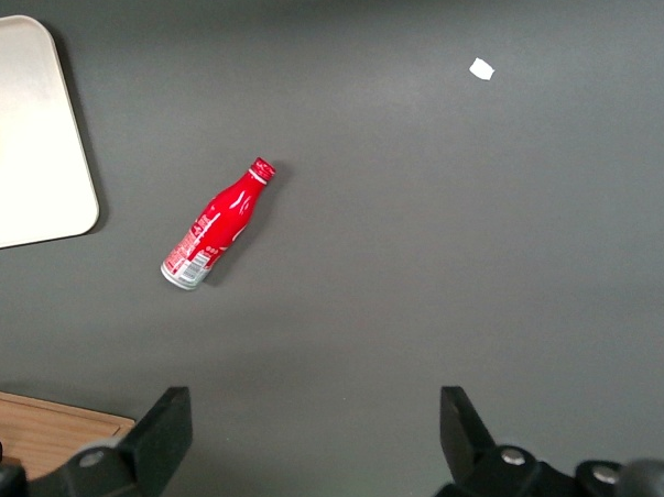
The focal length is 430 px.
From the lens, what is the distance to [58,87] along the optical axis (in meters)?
0.535

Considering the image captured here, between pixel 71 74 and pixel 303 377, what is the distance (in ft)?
1.637

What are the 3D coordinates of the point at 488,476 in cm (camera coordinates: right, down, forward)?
(3.3, 4.8, 8.8)

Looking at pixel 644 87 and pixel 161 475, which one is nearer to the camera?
pixel 161 475

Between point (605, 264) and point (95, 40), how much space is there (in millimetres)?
725

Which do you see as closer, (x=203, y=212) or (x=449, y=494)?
(x=449, y=494)

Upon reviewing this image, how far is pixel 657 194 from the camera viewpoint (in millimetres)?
552

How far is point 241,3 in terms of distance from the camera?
52.4 cm

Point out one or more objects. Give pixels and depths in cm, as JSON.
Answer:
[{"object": "tray", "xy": [30, 139], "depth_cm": 54.4}]

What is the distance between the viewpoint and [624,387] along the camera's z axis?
1.939ft

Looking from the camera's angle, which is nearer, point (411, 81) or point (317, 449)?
point (411, 81)

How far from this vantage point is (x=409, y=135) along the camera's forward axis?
21.44 inches

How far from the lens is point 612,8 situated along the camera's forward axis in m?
0.519

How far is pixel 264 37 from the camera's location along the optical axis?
529 mm

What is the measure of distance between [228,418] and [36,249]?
34.7 centimetres

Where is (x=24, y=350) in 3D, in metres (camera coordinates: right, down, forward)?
(-0.426, 0.142, 0.588)

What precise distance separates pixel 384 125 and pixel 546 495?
50.1 cm

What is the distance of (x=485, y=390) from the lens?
23.34 inches
